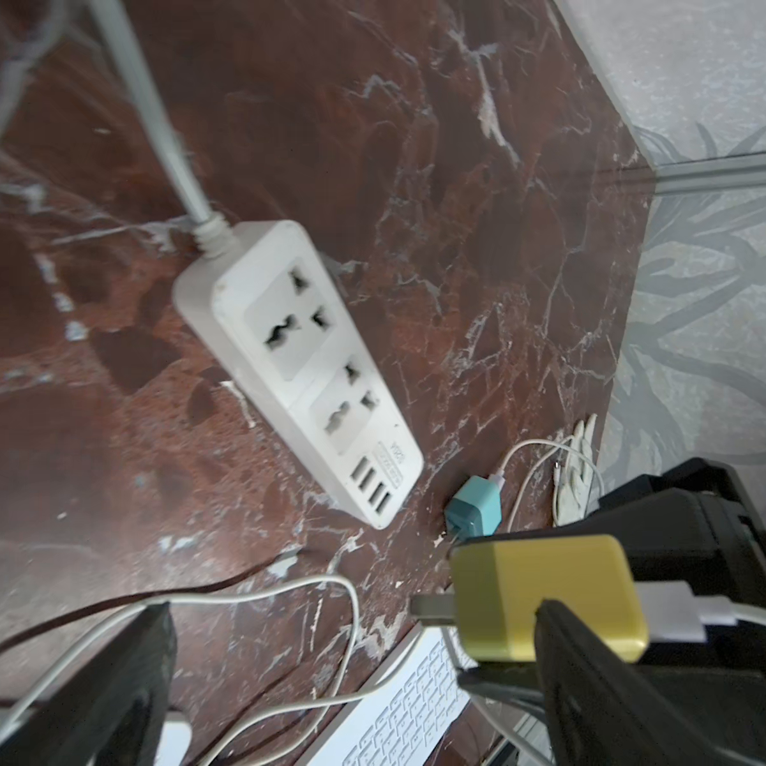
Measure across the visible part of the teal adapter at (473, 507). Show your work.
Real span ≈ 4.6 cm
Edge pixels: (445, 507), (500, 507)
Span in the image = 500 - 445 = 55 px
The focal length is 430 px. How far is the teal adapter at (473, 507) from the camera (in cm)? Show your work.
Depth = focal length × real span / span in the image = 430 × 4.6 / 55 = 36.0 cm
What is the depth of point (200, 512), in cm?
19.2
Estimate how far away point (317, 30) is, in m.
0.190
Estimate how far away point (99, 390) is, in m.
0.155
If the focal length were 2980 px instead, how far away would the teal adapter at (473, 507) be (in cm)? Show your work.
Depth = focal length × real span / span in the image = 2980 × 4.6 / 55 = 249.2 cm
